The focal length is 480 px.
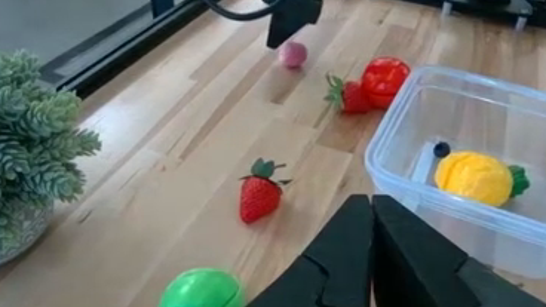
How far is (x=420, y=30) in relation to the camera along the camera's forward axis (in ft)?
2.06

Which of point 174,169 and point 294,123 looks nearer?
point 174,169

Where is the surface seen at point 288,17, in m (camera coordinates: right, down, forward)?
(0.017, -0.138, 0.484)

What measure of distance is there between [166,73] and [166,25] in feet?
0.30

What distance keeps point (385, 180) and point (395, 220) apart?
0.796 ft

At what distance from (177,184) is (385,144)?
17.5 cm

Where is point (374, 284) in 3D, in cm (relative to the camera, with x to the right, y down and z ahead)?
(1.9, 2.5, 9.0)

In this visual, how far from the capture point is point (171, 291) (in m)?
0.29

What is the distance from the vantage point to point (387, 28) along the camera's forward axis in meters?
0.63

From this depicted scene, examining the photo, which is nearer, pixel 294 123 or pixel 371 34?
pixel 294 123

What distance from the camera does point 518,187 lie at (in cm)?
37.2

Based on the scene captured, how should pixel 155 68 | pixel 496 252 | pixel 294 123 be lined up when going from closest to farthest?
pixel 496 252 < pixel 294 123 < pixel 155 68

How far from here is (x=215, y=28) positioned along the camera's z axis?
62.8 cm

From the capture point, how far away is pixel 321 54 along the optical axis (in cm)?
57.8

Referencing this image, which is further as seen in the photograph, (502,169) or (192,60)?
(192,60)

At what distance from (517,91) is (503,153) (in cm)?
6.3

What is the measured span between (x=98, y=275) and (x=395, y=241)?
30.6cm

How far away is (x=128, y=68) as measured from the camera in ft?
1.80

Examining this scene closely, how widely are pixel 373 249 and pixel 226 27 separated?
0.58m

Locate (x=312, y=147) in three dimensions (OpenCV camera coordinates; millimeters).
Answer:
(37, -6, 444)

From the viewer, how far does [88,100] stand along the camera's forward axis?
0.50m

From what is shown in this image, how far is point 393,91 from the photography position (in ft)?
1.54

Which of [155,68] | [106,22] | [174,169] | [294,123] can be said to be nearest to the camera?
[174,169]
